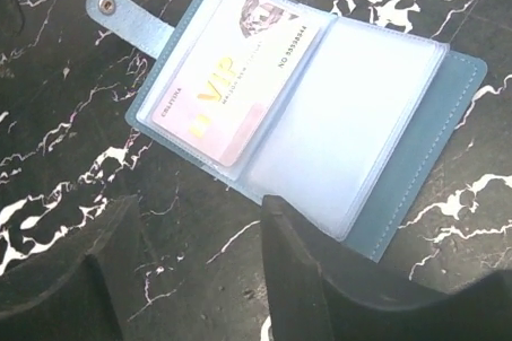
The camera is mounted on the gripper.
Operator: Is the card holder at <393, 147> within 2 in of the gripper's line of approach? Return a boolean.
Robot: false
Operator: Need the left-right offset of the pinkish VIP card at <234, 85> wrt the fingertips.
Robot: 0.7 in right
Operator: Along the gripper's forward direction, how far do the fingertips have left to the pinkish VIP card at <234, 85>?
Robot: about 4.2 in
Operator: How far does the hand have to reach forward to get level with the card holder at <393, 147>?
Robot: about 1.9 in
